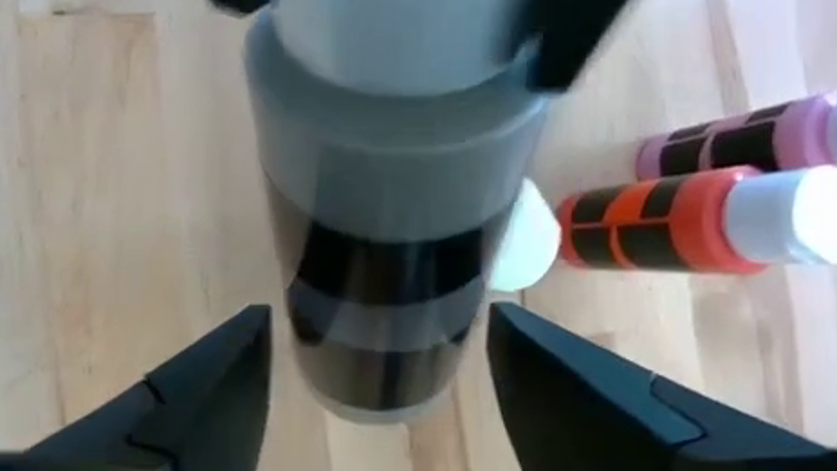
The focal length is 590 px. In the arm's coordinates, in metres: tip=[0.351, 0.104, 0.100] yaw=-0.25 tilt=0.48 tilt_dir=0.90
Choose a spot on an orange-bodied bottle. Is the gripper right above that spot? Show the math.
Orange-bodied bottle: at (727, 221)
Where the gripper would land: (393, 333)
Gap right in the image: about 0.114 m
Gap up in the image: about 0.027 m
Image right, in the arm's axes = (cos(yaw), sin(yaw)) = (cos(-0.25), sin(-0.25)) = (0.969, -0.247)
Image up, in the arm's axes = (-sin(yaw), cos(yaw)) = (0.247, 0.969)
Move = gap right * image right + gap up * image up = 0.114 * (0.969, -0.247) + 0.027 * (0.247, 0.969) = (0.117, -0.002) m
Target = tip + move = (0.351, 0.104) + (0.117, -0.002) = (0.468, 0.102) m
Distance to move = sqrt(0.117^2 + (-0.002)^2) = 0.117 m
Lined up (within 0.02 m)? 0.117 >= 0.02, so no
